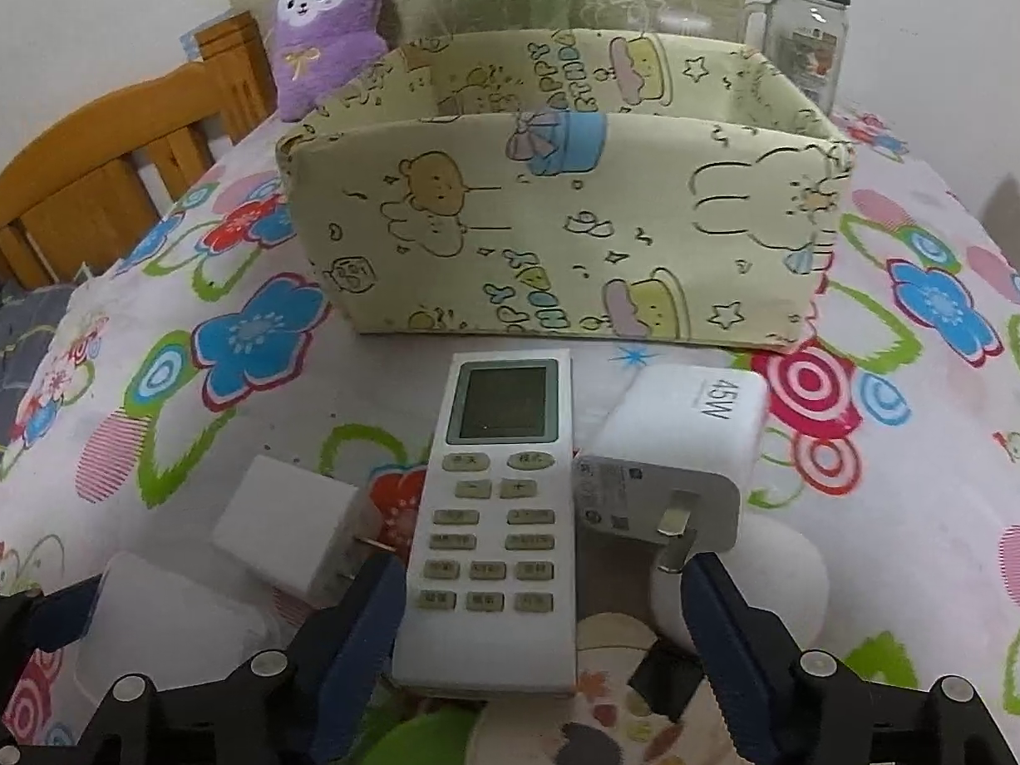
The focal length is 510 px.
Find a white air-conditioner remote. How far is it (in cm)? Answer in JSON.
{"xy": [496, 518], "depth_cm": 13.5}
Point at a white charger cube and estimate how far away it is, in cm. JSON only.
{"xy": [293, 526], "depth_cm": 14.1}
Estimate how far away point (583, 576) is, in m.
0.148
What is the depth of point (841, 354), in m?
0.198
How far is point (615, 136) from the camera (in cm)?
12.7
